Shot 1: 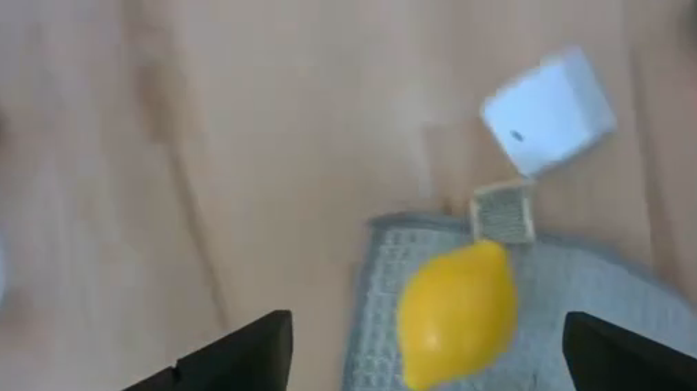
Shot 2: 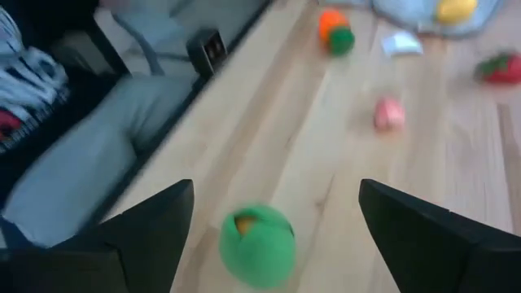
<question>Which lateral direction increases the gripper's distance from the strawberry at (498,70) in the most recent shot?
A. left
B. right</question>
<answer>A. left</answer>
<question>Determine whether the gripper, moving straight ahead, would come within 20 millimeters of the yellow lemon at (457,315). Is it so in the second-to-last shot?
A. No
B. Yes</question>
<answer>A. No</answer>
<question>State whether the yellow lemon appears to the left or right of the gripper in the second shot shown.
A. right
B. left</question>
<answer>A. right</answer>
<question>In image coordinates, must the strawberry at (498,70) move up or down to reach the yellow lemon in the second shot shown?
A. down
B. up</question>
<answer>B. up</answer>
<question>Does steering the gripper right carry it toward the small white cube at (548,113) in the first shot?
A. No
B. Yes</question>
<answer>B. Yes</answer>
